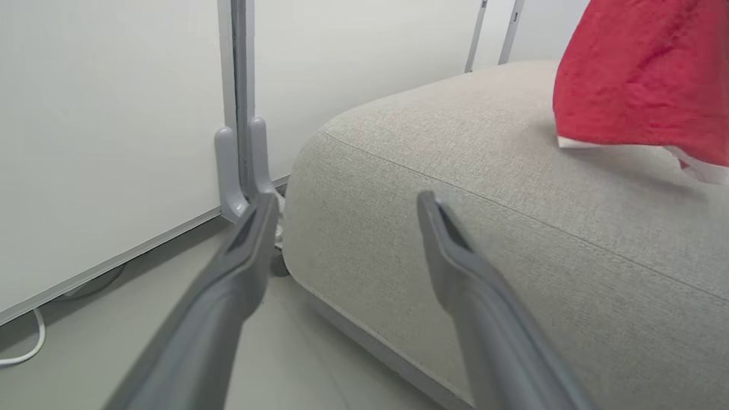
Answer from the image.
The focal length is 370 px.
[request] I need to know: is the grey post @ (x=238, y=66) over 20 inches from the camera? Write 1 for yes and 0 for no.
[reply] 1
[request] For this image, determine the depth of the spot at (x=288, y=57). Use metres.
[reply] 0.727 metres
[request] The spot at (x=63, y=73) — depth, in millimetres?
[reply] 430 millimetres
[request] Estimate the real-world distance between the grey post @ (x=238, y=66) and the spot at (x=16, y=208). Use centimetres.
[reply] 38.8 centimetres
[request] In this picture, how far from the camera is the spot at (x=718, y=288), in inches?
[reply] 10.6 inches
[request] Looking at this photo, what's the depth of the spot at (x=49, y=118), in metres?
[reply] 0.437 metres
